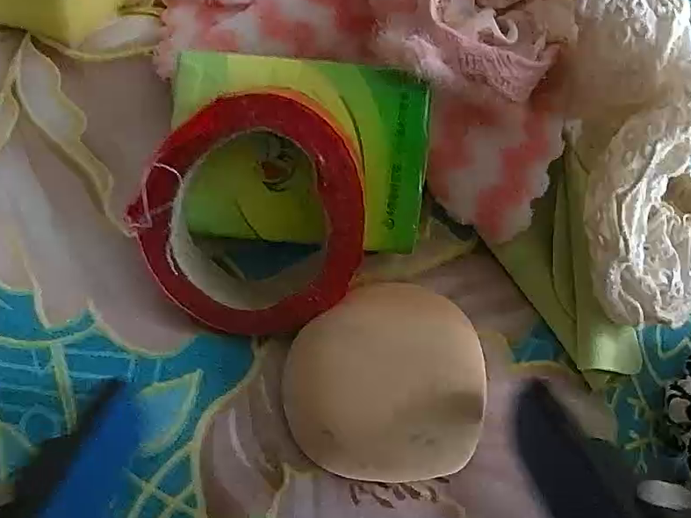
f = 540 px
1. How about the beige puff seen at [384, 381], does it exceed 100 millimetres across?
No.
